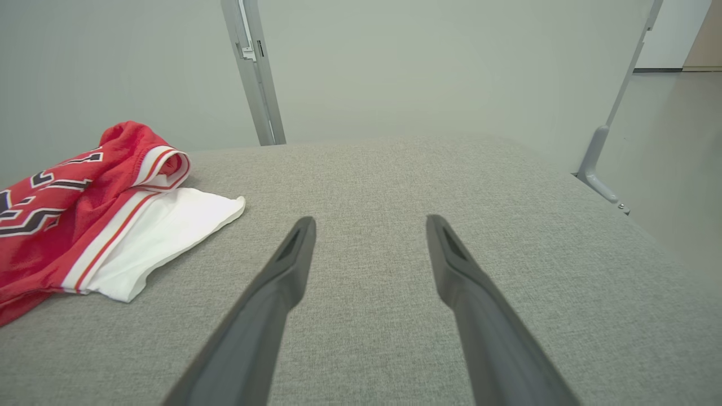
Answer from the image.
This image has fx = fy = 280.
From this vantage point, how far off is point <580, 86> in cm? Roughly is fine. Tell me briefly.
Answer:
The camera depth at point <580, 86> is 75 centimeters.
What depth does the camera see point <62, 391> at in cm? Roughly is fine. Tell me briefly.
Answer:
The distance from the camera to point <62, 391> is 16 centimeters.
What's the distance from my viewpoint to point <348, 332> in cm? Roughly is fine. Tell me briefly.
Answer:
The camera sees point <348, 332> at a depth of 19 centimeters.
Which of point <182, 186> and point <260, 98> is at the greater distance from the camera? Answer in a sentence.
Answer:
Of point <182, 186> and point <260, 98>, the camera is farther from point <260, 98>.
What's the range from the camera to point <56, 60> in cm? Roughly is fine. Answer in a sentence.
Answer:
In this image, the depth of point <56, 60> is roughly 62 centimeters.
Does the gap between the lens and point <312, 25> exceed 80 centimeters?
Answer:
No
